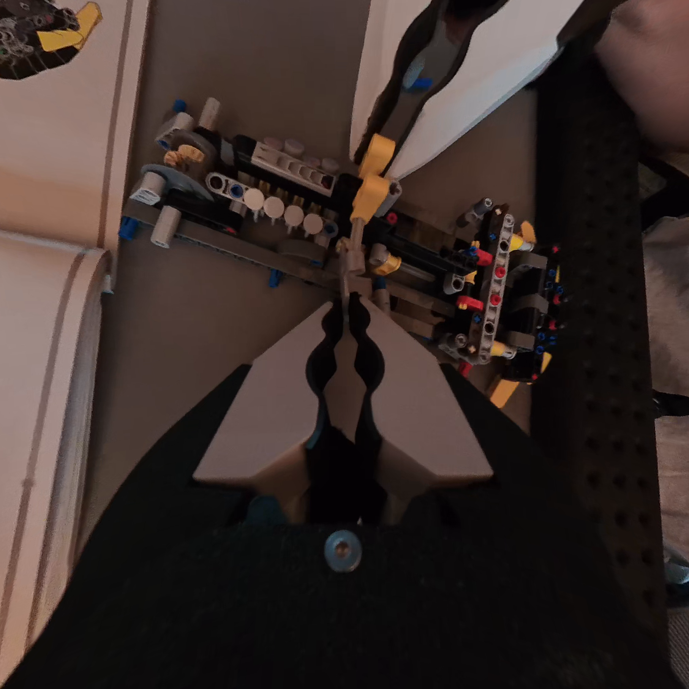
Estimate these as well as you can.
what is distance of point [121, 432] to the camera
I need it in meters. 0.126 meters
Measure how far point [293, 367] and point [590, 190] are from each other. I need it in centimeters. 26.2 centimeters
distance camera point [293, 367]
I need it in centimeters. 9.5 centimeters
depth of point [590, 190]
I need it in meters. 0.220 meters
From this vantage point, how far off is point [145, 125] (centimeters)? 14.3 centimeters
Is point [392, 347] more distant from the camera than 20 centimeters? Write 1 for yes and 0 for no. 0
